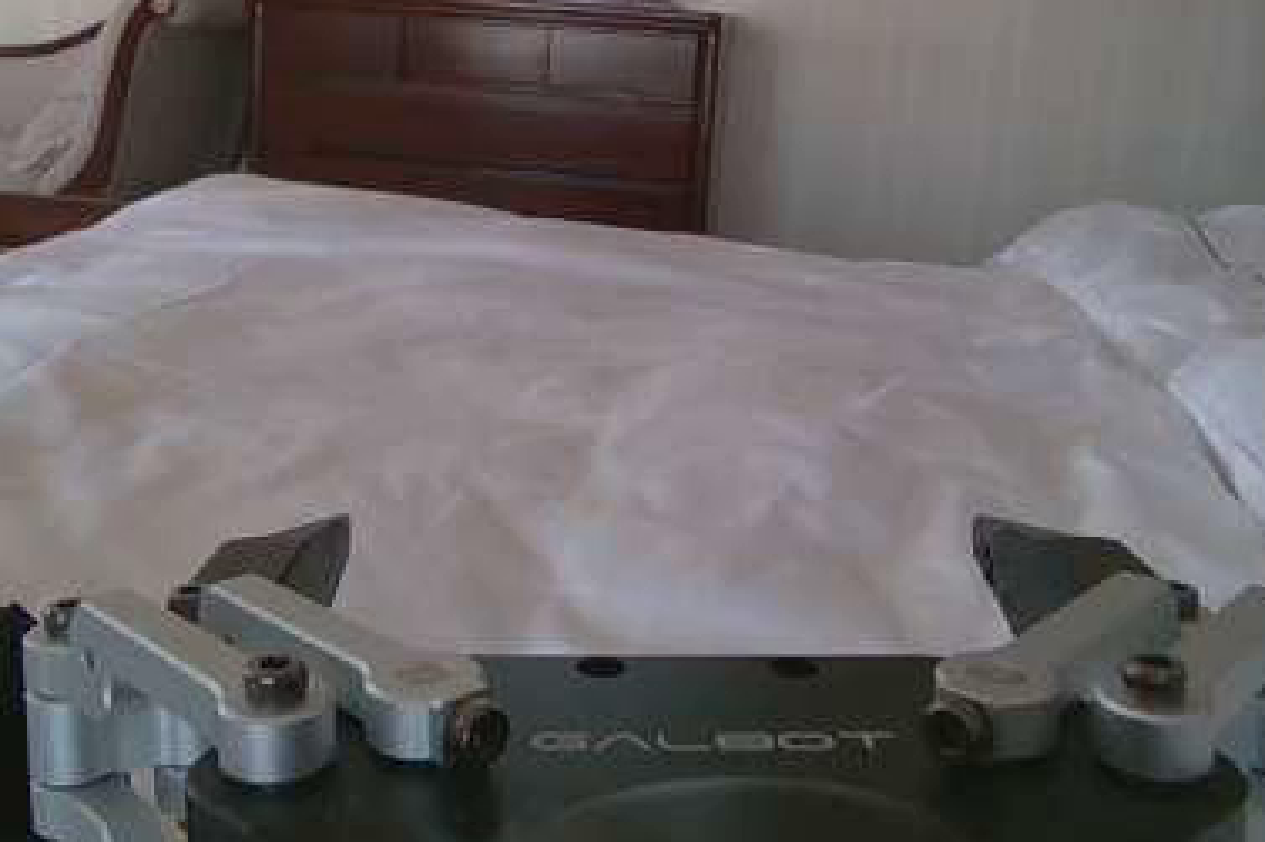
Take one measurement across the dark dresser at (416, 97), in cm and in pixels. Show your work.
Physical size ≈ 112.0 cm
Edge pixels: (256, 85), (711, 119)
Apparent size = √((711 - 256)² + (119 - 85)²) = 456 px
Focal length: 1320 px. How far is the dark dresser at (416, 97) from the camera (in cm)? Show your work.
Distance from the camera = focal length · physical size / apparent size = 1320 · 112.0 / 456 = 324.2 cm
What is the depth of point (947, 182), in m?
3.48
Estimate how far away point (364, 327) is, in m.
1.05
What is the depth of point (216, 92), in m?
3.41
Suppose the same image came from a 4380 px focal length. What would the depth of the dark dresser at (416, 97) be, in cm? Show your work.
Distance from the camera = focal length · physical size / apparent size = 4380 · 112.0 / 456 = 1075.8 cm
